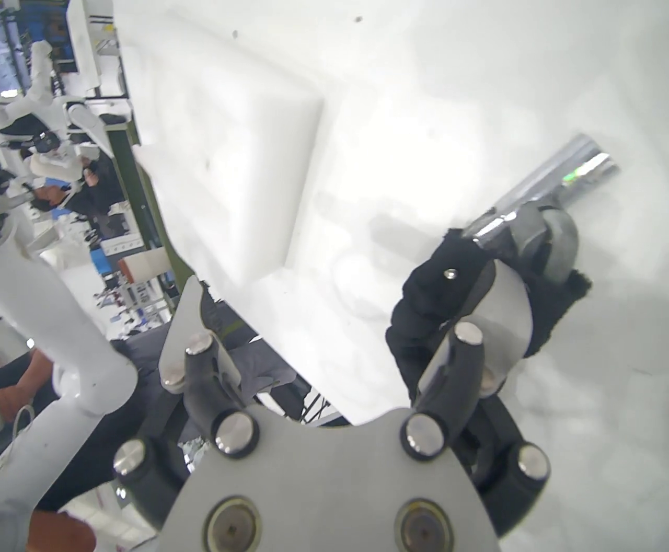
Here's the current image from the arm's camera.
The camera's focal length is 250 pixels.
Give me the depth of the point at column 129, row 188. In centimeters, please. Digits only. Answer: 77.5
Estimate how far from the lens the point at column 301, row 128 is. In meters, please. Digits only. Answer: 0.152
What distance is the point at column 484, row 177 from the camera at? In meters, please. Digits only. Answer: 0.108
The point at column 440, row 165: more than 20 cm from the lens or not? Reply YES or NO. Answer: NO
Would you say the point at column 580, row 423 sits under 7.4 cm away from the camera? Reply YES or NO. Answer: NO
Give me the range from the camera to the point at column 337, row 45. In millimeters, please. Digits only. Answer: 130
